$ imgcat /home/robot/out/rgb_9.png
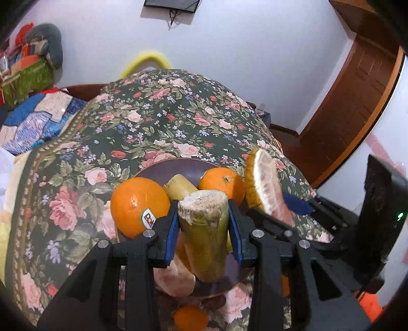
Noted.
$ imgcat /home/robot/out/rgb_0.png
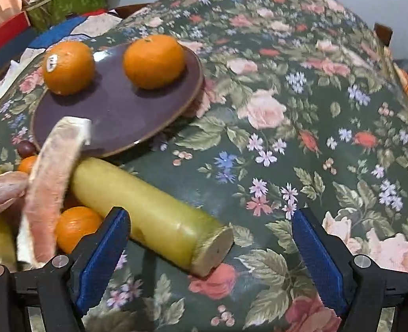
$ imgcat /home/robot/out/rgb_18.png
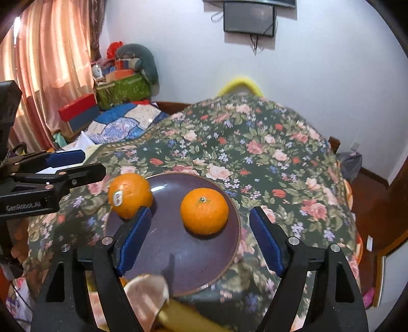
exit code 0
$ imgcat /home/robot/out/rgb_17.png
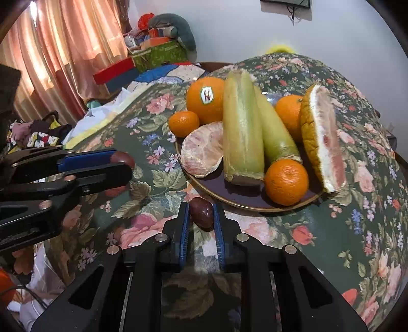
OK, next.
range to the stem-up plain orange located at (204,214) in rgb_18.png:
18.3 centimetres
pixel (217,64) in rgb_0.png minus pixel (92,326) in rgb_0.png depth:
14.0 centimetres
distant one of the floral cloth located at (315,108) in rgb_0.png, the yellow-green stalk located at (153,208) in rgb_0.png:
the floral cloth
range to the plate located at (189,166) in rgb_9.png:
23.3 centimetres
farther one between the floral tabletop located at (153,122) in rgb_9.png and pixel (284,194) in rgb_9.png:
the floral tabletop located at (153,122) in rgb_9.png
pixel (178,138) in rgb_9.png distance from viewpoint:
34.6 centimetres
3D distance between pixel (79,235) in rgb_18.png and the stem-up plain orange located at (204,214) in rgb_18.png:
21.0 centimetres
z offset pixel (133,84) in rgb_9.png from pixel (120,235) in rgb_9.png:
30.7 centimetres
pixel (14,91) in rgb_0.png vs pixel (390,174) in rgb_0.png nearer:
pixel (390,174) in rgb_0.png
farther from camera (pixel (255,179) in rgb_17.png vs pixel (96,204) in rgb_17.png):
pixel (96,204) in rgb_17.png
